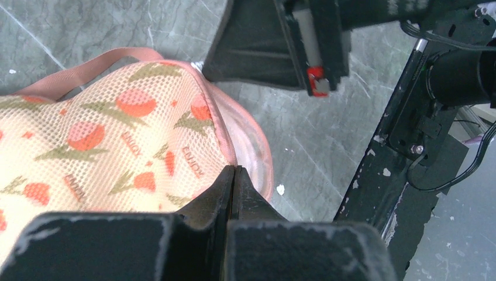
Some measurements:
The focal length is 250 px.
Is the claim 'the pink strap at (x=57, y=84) is not on the right side of the photo' correct? Format: JSON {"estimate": "yes"}
If the pink strap at (x=57, y=84) were removed, would the number of items to the right of the gripper, from the camera's view, go down? Format: JSON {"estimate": "no"}
